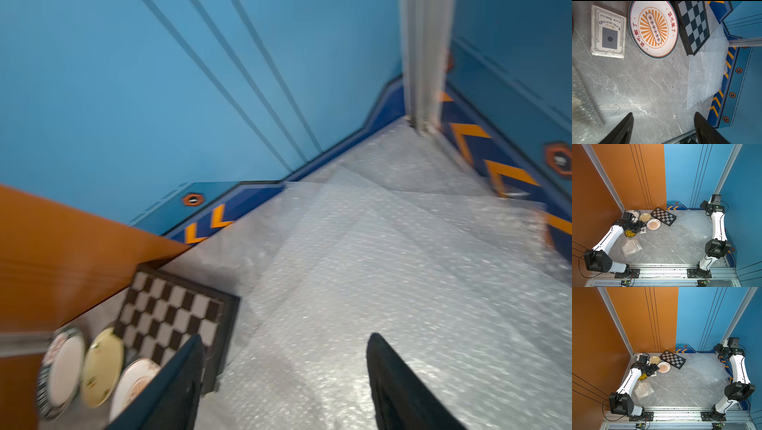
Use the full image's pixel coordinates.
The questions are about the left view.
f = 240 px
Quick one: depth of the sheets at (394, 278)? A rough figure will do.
I'd say 36 centimeters.
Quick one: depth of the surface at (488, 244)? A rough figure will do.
I'd say 32 centimeters.
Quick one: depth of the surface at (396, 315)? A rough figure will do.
I'd say 35 centimeters.
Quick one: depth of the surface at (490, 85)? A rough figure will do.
I'd say 27 centimeters.
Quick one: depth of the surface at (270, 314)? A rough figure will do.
I'd say 44 centimeters.
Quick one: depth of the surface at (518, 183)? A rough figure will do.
I'd say 31 centimeters.
